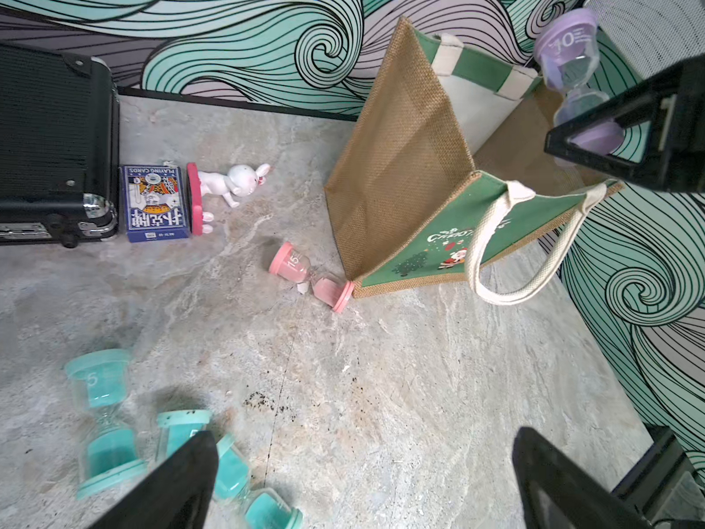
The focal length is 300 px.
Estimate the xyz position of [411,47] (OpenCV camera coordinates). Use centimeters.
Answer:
(5.7, -19.4, 28.4)

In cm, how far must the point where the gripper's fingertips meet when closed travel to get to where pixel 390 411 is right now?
29.7

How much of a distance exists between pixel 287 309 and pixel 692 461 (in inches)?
30.87

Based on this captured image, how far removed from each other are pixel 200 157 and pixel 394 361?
374 mm

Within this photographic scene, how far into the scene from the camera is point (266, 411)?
1.039ft

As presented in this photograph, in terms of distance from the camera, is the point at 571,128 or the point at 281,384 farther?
the point at 281,384

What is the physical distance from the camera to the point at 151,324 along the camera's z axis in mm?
314

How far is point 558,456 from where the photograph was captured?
0.07 m

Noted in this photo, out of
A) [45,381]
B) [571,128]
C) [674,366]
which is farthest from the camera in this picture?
[674,366]

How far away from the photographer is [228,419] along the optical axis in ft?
0.99

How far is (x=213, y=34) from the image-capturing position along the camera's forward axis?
0.44m

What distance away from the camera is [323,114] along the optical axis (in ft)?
1.92

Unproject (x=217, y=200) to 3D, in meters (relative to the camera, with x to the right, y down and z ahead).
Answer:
(-0.178, -0.079, 0.403)

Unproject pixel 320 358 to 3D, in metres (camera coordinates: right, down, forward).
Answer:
(-0.039, 0.108, 0.361)

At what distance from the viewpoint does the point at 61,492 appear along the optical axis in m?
0.24

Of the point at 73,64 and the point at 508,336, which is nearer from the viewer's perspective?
the point at 73,64

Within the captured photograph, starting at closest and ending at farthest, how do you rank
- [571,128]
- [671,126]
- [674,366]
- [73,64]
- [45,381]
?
[671,126], [571,128], [45,381], [73,64], [674,366]

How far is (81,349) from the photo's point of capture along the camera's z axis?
0.29 metres

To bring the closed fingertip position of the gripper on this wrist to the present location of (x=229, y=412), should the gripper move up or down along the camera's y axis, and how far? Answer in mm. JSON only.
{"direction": "down", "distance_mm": 89}

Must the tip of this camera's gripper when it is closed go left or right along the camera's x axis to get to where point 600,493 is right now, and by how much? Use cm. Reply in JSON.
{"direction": "right", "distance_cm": 5.3}

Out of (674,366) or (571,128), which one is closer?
(571,128)

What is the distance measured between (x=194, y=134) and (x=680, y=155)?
509 millimetres

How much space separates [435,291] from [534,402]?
22.4 cm

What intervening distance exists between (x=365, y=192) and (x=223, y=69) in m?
0.32

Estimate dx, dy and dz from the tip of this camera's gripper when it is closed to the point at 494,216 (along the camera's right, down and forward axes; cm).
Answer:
(11.7, -9.0, 15.4)

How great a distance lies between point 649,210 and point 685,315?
190 mm

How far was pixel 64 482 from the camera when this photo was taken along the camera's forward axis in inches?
9.62
